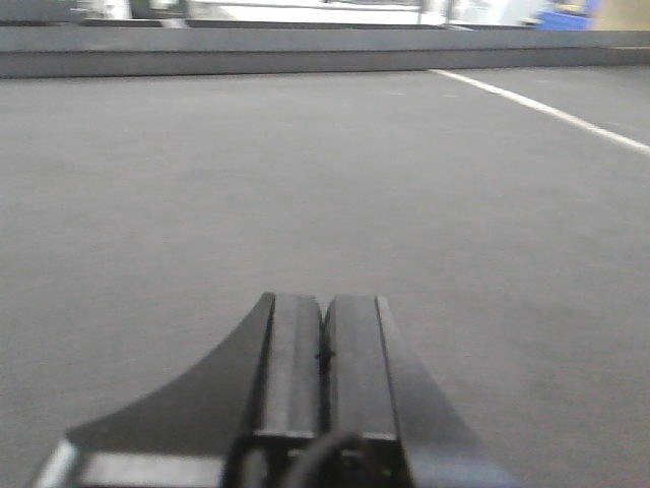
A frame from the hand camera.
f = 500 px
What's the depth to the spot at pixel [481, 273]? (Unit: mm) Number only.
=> 400
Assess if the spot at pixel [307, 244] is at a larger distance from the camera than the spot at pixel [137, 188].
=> No.
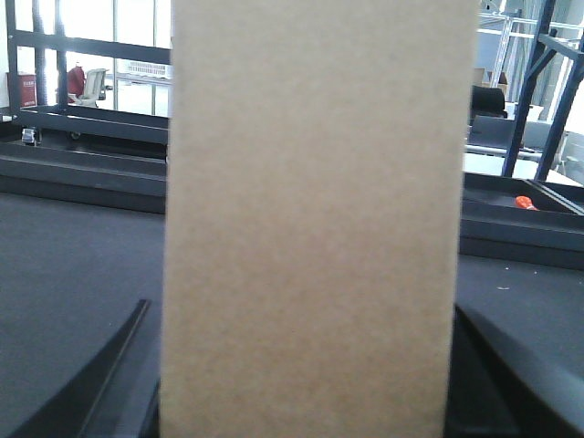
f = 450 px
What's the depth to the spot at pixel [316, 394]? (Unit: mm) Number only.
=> 88
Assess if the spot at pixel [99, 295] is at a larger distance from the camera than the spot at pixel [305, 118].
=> Yes.
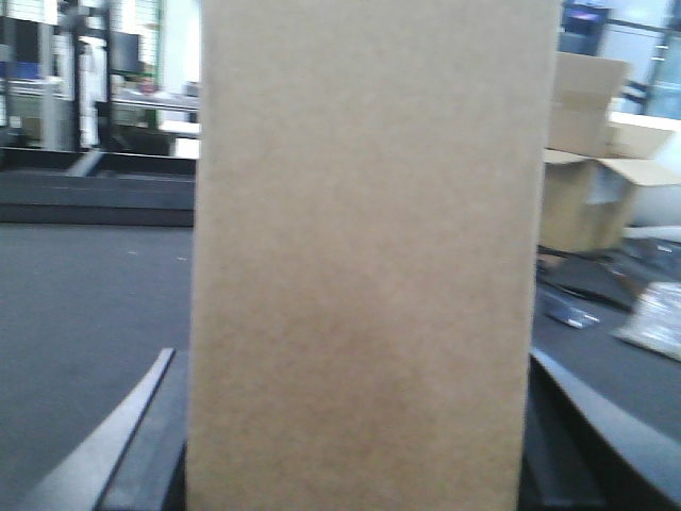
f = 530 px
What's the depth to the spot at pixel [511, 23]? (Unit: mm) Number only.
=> 81
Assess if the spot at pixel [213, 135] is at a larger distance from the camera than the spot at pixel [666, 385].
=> No.
